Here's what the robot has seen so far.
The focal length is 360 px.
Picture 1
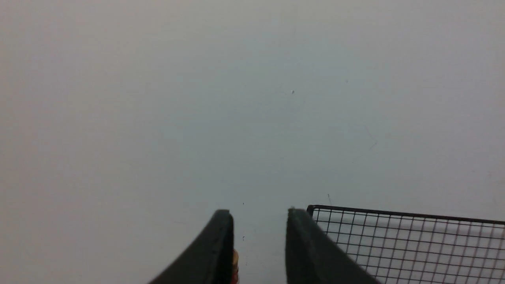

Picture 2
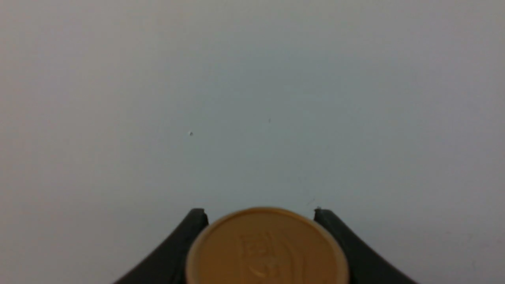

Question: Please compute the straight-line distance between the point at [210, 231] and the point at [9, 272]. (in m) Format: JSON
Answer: {"estimate_m": 0.252}

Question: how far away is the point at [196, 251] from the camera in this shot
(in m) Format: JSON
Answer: {"estimate_m": 0.083}

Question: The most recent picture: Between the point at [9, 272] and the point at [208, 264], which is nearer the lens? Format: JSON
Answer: {"estimate": "point at [208, 264]"}

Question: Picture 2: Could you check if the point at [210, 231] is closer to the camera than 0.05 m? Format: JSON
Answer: {"estimate": false}

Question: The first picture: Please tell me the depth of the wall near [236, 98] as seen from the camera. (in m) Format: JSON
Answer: {"estimate_m": 0.398}

